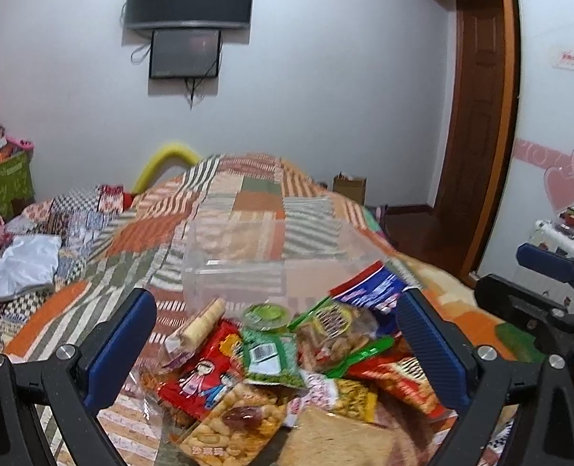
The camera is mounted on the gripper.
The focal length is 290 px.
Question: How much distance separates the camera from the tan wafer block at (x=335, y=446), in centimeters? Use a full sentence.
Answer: The camera is separated from the tan wafer block at (x=335, y=446) by 15.8 centimeters.

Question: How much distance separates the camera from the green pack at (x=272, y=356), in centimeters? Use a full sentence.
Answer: The camera is separated from the green pack at (x=272, y=356) by 23.7 centimeters.

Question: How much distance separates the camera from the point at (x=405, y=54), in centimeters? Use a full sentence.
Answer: The camera is separated from the point at (x=405, y=54) by 173.2 centimeters.

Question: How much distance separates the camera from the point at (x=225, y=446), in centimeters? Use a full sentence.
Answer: The camera is separated from the point at (x=225, y=446) by 16.0 centimeters.

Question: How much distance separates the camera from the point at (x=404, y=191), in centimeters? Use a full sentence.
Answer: The camera is separated from the point at (x=404, y=191) by 229.0 centimeters.

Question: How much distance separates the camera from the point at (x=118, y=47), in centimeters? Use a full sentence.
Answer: The camera is separated from the point at (x=118, y=47) by 118.7 centimeters.

